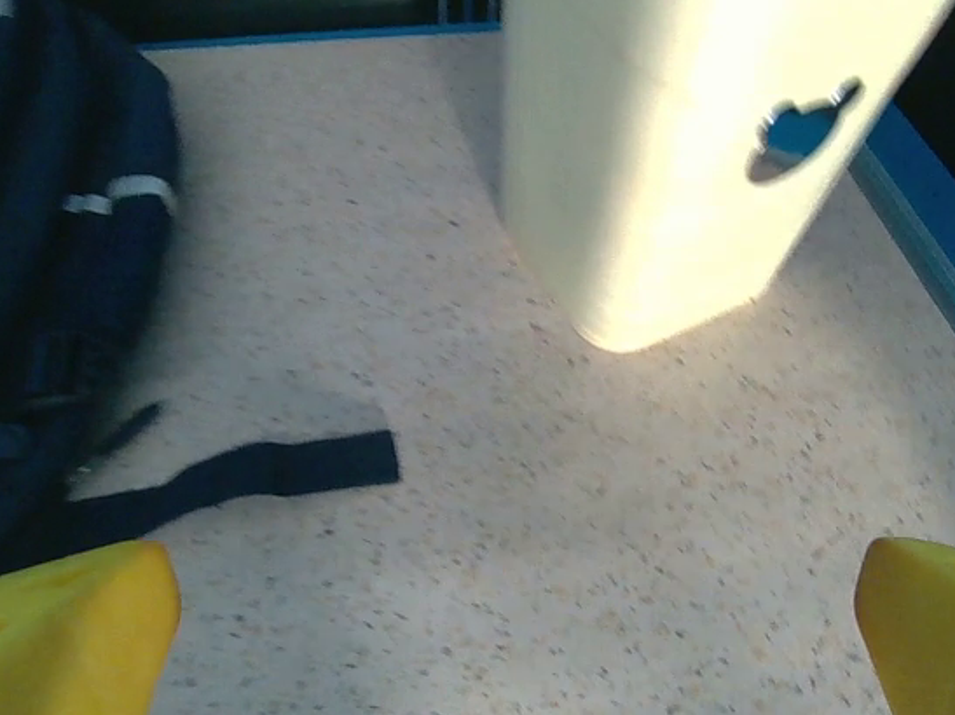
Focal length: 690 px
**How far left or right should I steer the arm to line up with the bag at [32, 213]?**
left by 20.5 centimetres

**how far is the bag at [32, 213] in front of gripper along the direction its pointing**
21.1 centimetres

